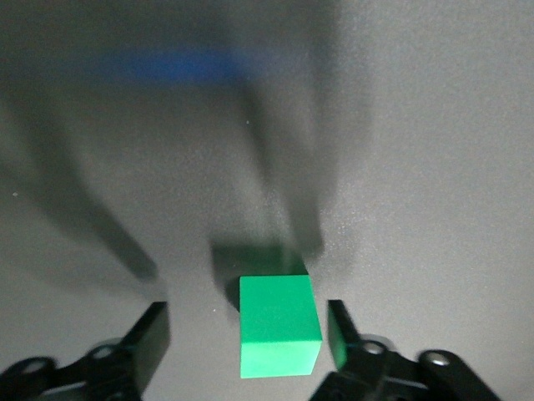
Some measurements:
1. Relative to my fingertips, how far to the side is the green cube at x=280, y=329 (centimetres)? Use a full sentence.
The sideways correction needed to align the end effector with the green cube at x=280, y=329 is 1.5 cm to the right.
